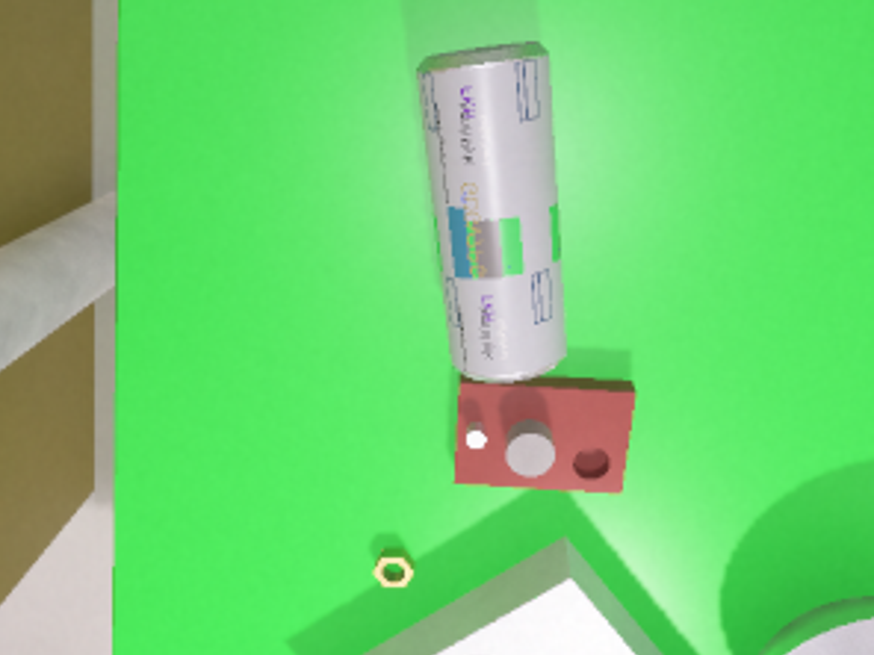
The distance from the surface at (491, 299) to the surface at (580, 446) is 10.5cm.
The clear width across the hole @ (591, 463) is 1.8cm.
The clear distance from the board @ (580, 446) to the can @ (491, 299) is 1.3cm.
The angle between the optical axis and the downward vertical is 19 degrees.
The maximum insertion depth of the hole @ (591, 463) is 1.0cm.
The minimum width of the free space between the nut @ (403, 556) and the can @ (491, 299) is 12.2cm.
